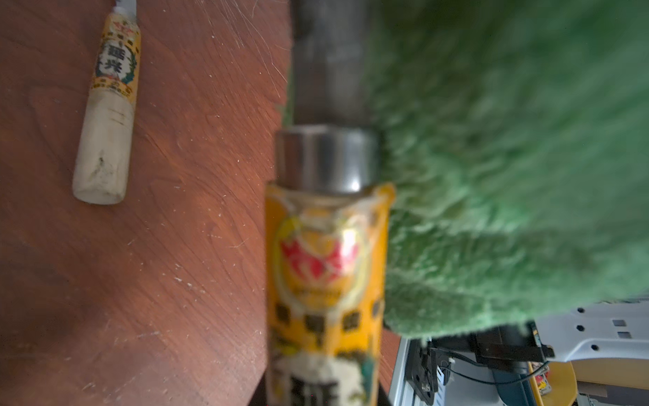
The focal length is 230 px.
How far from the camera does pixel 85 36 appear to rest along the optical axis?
0.16 metres

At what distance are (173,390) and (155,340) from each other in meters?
0.03

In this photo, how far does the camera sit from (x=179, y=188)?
7.07 inches

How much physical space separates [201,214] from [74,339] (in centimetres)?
9.6

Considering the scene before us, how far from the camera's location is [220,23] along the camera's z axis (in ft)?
0.84

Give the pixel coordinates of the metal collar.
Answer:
(326,159)

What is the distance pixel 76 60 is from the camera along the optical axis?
156 mm

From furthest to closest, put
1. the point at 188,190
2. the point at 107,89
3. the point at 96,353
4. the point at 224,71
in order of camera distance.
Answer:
the point at 224,71
the point at 188,190
the point at 107,89
the point at 96,353

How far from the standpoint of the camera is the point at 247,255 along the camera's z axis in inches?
8.04

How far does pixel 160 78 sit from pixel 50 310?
165 mm

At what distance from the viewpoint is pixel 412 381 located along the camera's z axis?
315 millimetres

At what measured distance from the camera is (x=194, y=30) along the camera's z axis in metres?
0.23

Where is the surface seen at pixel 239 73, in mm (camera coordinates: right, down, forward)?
(-92, -130, 255)

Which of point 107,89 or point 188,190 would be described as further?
point 188,190

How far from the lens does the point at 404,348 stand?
1.094 ft

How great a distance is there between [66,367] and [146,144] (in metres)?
0.13

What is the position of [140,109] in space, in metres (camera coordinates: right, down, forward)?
(-0.138, -0.065, 0.175)

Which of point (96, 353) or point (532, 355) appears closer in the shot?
point (96, 353)

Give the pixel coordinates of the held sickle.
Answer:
(326, 285)
